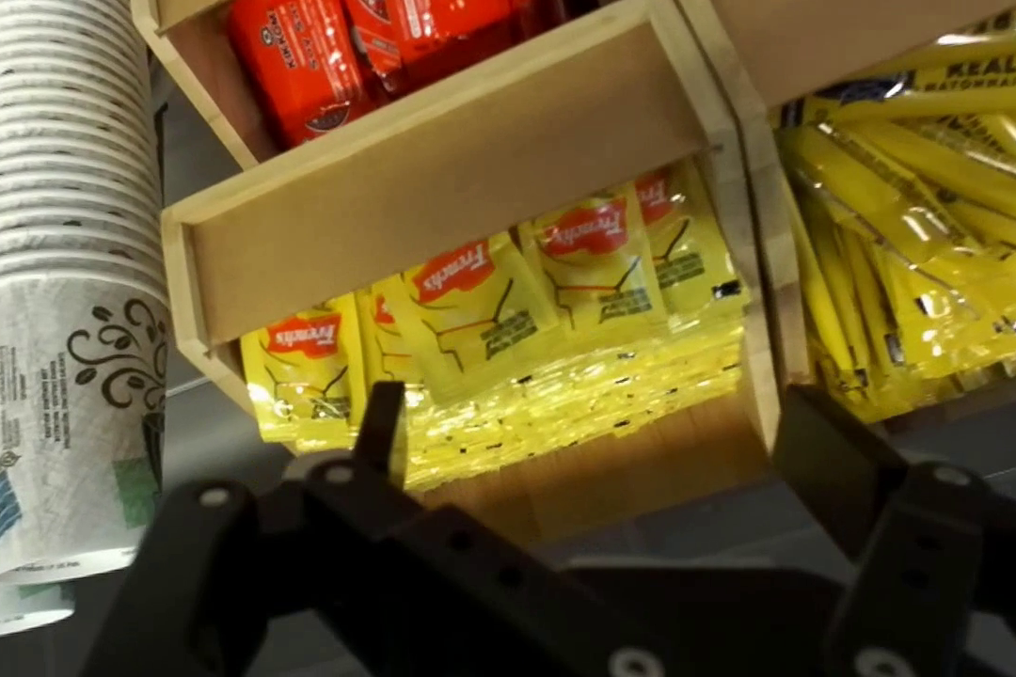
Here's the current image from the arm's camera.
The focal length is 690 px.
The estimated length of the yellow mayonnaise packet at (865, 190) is 6.3 cm.
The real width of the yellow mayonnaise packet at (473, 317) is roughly 4.2 cm.
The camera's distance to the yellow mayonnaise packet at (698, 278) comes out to 20.1 cm.
